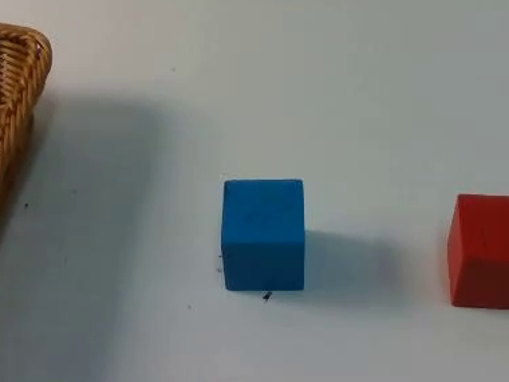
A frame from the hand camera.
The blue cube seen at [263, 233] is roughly 48 mm across.
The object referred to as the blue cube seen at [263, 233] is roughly 68 mm long.
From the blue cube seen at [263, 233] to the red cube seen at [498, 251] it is 134 mm.
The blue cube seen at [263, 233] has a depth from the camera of 469 mm.
